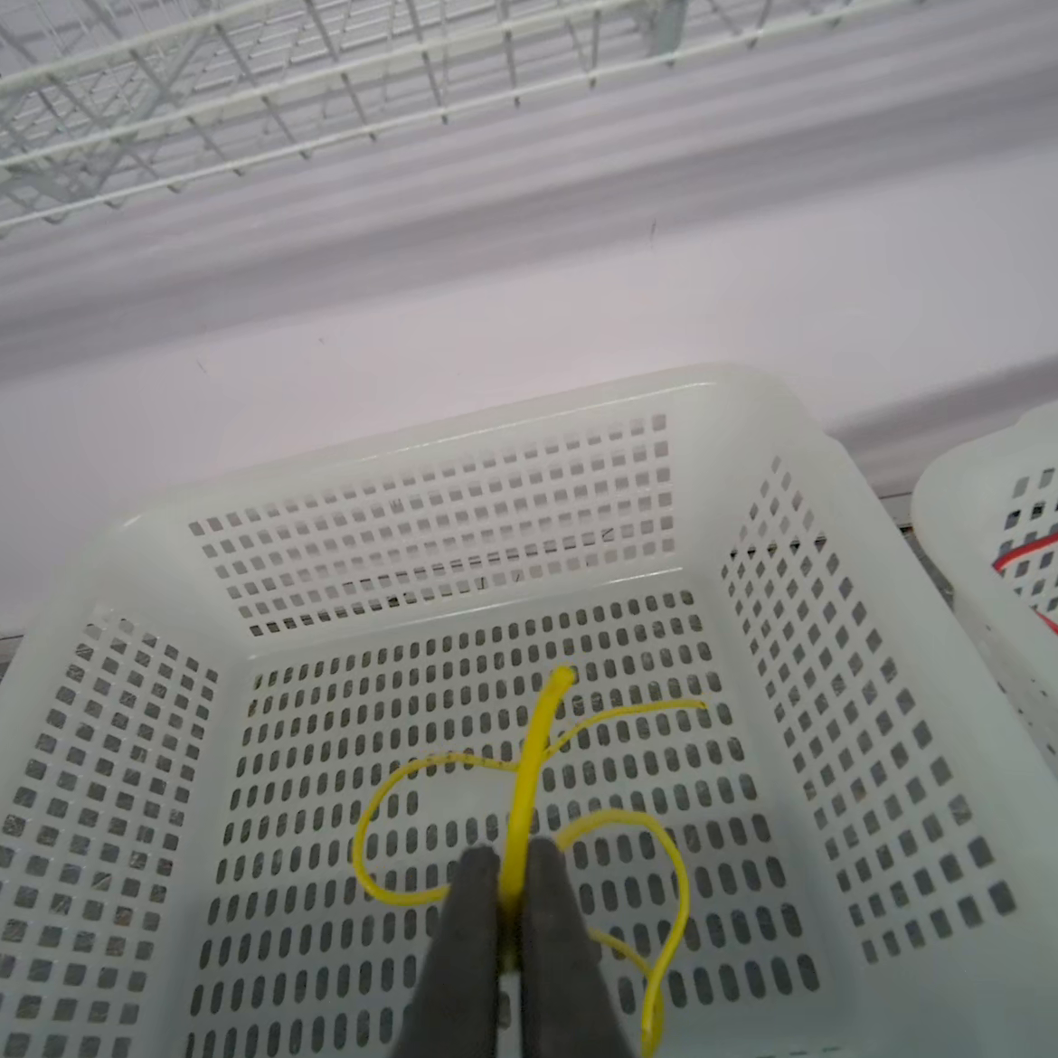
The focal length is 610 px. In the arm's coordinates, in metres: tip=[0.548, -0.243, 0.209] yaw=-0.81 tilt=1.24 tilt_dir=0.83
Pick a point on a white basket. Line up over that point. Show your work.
White basket: at (331, 616)
Going straight down, the gripper lands at: (589, 1042)
Offset right in the picture ≈ -0.126 m
Offset up in the picture ≈ 0.185 m
Picture right, in the arm's axes = (cos(yaw), sin(yaw)) = (cos(-0.81), sin(-0.81)) = (0.689, -0.724)
Picture up, in the arm's axes = (-sin(yaw), cos(yaw)) = (0.724, 0.689)
Move = offset right × picture right + offset up × picture up = -0.126 × (0.689, -0.724) + 0.185 × (0.724, 0.689) = (0.047, 0.219) m
Target = tip + move = (0.548, -0.243) + (0.047, 0.219) = (0.595, -0.024) m
Length of the move = √(0.047² + 0.219²) = 0.224 m
Already lined up (within 0.02 m)? 0.224 ≥ 0.02, so no
